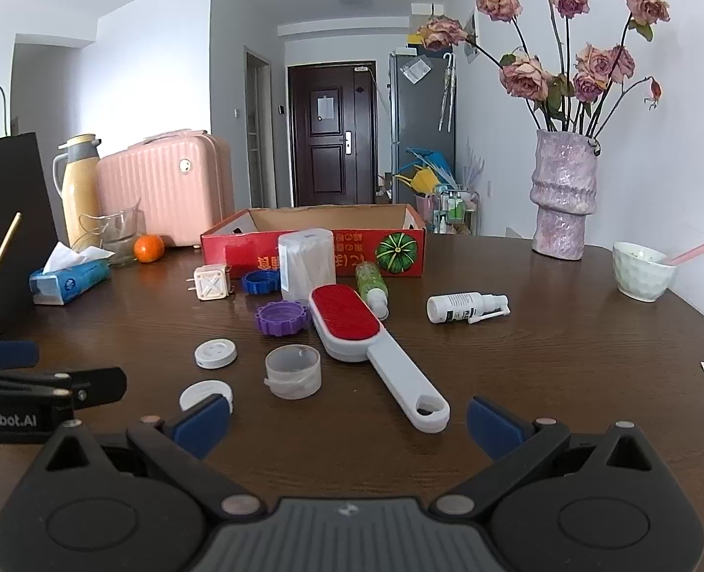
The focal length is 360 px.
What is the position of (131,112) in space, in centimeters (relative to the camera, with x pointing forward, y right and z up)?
(251.6, -191.6, 156.0)

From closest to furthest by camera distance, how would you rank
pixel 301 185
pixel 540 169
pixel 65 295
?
pixel 65 295
pixel 540 169
pixel 301 185

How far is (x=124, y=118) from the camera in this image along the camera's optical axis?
2.536 meters

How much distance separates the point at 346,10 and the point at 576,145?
4166mm

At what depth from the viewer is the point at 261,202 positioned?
4.016 m

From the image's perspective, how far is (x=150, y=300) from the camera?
0.460 meters

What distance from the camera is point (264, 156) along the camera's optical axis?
3.936 m

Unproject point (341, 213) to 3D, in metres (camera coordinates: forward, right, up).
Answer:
(0.696, -0.019, 0.139)

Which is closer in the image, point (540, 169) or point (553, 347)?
point (553, 347)

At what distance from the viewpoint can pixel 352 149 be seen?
4.543 metres

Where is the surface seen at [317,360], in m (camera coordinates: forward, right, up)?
(0.275, -0.026, -0.057)

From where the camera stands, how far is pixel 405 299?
44.1 centimetres

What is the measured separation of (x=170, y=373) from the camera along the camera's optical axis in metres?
0.299

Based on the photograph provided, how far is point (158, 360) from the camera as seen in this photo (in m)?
0.319

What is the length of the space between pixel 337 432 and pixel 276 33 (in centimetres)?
493.5

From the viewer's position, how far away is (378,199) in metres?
4.572

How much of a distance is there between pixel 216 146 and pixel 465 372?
0.636m

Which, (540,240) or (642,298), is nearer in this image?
(642,298)

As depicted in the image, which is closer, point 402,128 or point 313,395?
point 313,395

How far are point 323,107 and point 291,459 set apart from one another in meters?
4.843

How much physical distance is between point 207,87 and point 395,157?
167.9 centimetres

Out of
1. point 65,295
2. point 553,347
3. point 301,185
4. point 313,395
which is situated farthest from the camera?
point 301,185

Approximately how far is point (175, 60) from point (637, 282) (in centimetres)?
326.9
